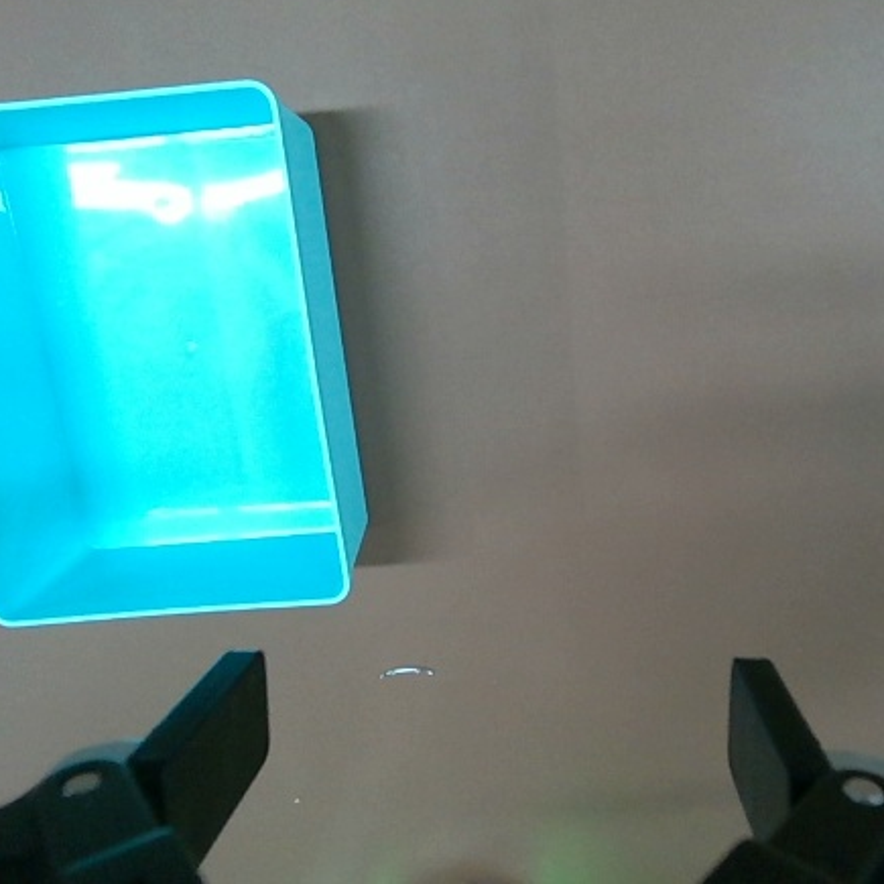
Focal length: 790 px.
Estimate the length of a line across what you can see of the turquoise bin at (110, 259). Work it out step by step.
Physical size: about 32.4 cm
Edges: (102, 95), (149, 613)
Size in the image = sqrt((149 - 102)^2 + (613 - 95)^2) = 520 px
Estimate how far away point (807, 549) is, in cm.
61.7
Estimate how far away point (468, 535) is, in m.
0.613
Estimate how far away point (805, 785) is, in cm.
11.3
